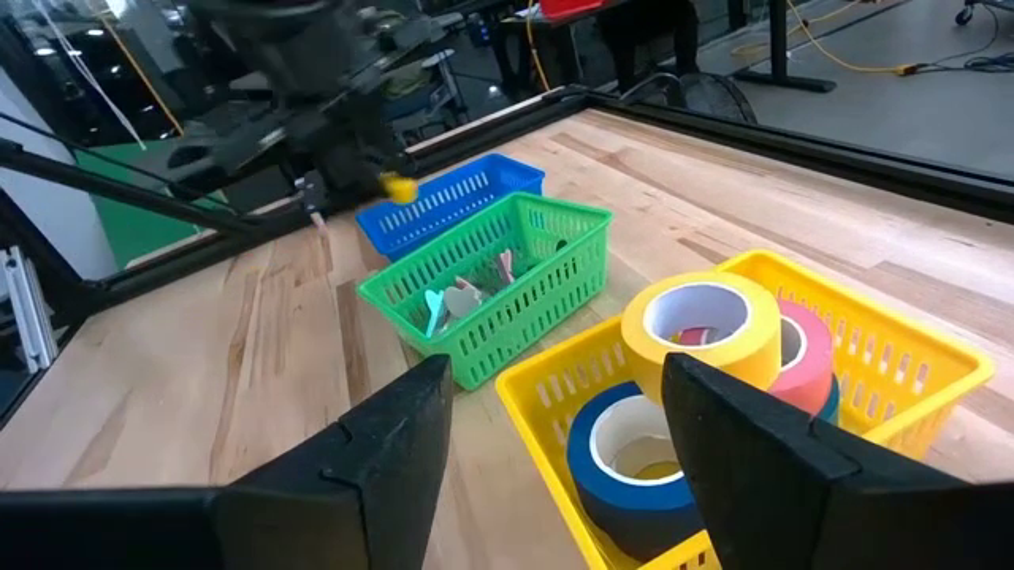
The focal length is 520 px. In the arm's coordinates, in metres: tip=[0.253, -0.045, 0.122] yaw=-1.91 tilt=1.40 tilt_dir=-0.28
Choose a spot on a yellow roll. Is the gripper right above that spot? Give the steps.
Yellow roll: pixel (720, 301)
Going straight down, the gripper lands: below the picture
Gap right in the picture ≈ 0.058 m
Gap up in the picture ≈ 0.100 m
Picture right, in the arm's axes = (cos(yaw), sin(yaw)) = (cos(-1.91), sin(-1.91)) = (-0.333, -0.943)
Picture up, in the arm's axes = (-sin(yaw), cos(yaw)) = (0.943, -0.333)
Move = gap right × picture right + gap up × picture up = 0.058 × (-0.333, -0.943) + 0.100 × (0.943, -0.333) = (0.075, -0.088) m
New position = tip + move = (0.253, -0.045) + (0.075, -0.088) = (0.328, -0.133) m
Distance to move = √(0.075² + (-0.088)²) = 0.116 m
Lined up (within 0.02 m)? 0.116 ≥ 0.02, so no
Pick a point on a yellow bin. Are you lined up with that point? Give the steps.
Yellow bin: pixel (907, 371)
Going straight down, the gripper lands: below the picture
Gap right in the picture ≈ 0.117 m
Gap up in the picture ≈ 0.071 m
Picture right, in the arm's axes = (cos(yaw), sin(yaw)) = (cos(-1.91), sin(-1.91)) = (-0.333, -0.943)
Picture up, in the arm's axes = (-sin(yaw), cos(yaw)) = (0.943, -0.333)
Move = gap right × picture right + gap up × picture up = 0.117 × (-0.333, -0.943) + 0.071 × (0.943, -0.333) = (0.028, -0.134) m
New position = tip + move = (0.253, -0.045) + (0.028, -0.134) = (0.281, -0.179) m
Distance to move = √(0.028² + (-0.134)²) = 0.137 m
Lined up (within 0.02 m)? 0.137 ≥ 0.02, so no
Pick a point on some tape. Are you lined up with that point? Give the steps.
Tape: pixel (631, 483)
Going straight down, the gripper lands: below the picture
Gap right in the picture ≈ 0.003 m
Gap up in the picture ≈ 0.035 m
Picture right, in the arm's axes = (cos(yaw), sin(yaw)) = (cos(-1.91), sin(-1.91)) = (-0.333, -0.943)
Picture up, in the arm's axes = (-sin(yaw), cos(yaw)) = (0.943, -0.333)
Move = gap right × picture right + gap up × picture up = 0.003 × (-0.333, -0.943) + 0.035 × (0.943, -0.333) = (0.032, -0.014) m
New position = tip + move = (0.253, -0.045) + (0.032, -0.014) = (0.285, -0.059) m
Distance to move = √(0.032² + (-0.014)²) = 0.035 m
Lined up (within 0.02 m)? 0.035 ≥ 0.02, so no
